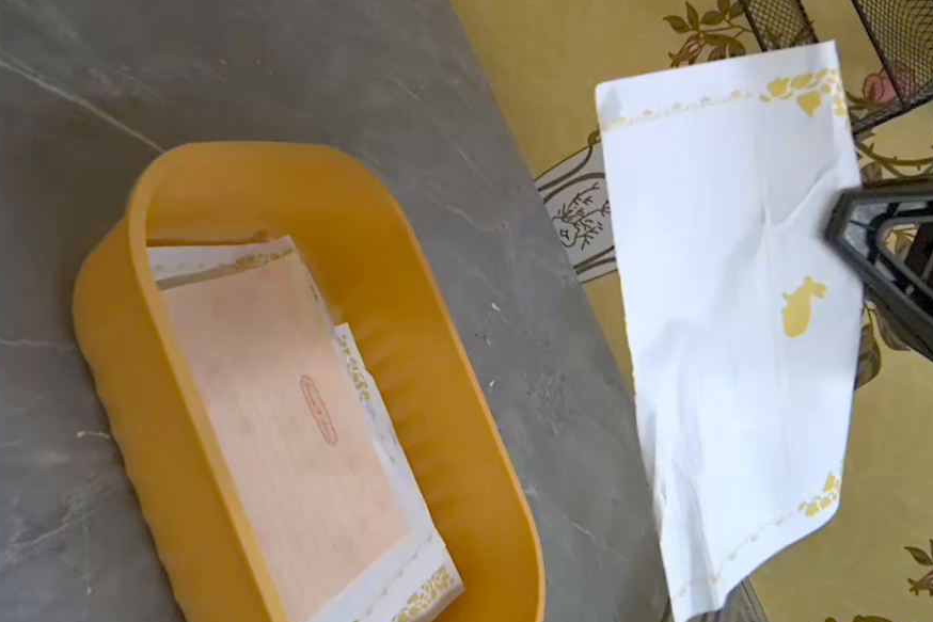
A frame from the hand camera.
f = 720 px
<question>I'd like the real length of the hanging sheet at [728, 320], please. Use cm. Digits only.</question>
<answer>13.6</answer>
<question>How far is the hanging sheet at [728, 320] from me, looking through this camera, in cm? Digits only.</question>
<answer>19.5</answer>
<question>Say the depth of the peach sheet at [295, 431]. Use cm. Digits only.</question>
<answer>32.0</answer>
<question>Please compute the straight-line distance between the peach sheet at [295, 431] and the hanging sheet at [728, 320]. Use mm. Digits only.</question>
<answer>207</answer>
